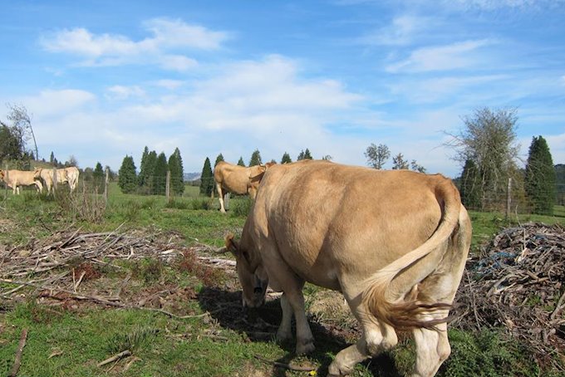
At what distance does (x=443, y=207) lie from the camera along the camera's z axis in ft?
13.3

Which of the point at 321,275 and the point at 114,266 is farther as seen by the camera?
the point at 114,266

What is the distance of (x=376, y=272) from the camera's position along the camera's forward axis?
13.2 ft

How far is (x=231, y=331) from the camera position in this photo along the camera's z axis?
618 centimetres

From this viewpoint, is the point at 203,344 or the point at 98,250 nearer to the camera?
the point at 203,344

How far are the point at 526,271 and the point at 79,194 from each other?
11219 millimetres

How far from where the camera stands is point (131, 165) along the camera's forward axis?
47718mm

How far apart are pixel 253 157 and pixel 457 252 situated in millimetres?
36416

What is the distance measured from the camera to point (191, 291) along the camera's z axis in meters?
7.33

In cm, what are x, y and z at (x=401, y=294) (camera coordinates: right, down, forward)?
(103, 92, 416)

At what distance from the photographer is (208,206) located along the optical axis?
70.9 ft

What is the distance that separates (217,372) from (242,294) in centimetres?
226

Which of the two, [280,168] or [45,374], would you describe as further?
[280,168]

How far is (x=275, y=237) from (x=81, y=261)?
4.06 m

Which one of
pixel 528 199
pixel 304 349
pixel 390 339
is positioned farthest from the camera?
pixel 528 199

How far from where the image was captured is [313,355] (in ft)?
18.3

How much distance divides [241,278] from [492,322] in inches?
138

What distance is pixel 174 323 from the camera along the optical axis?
20.3 feet

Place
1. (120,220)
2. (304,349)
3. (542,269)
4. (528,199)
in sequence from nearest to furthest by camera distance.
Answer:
1. (304,349)
2. (542,269)
3. (120,220)
4. (528,199)

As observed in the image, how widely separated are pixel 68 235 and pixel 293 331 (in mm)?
5075

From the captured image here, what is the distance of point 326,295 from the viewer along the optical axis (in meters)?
7.88

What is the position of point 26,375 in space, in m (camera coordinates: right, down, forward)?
(-2.49, 1.82, 4.62)

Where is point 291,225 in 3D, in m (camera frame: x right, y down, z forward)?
(0.09, 0.39, 5.01)
